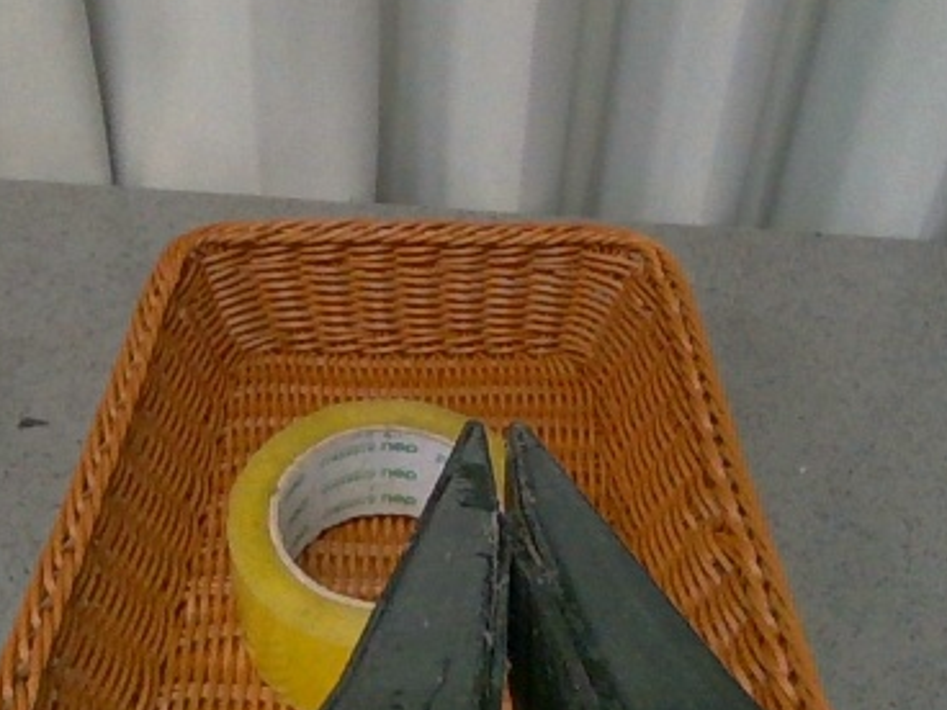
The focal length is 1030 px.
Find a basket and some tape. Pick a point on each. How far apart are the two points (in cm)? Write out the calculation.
Basket: at (129, 708), depth ≈ 34.3 cm
Tape: at (351, 461), depth ≈ 39.8 cm
Difference in the image plane ≈ 10.1 cm
Depth difference = 39.8 − 34.3 = 5.5 cm
Total distance = √(difference in the image plane² + depth difference²) = √(10.1² + 5.5²) = 11.5 cm
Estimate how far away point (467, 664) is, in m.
0.07
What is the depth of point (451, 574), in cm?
7.6
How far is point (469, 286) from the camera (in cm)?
50.7
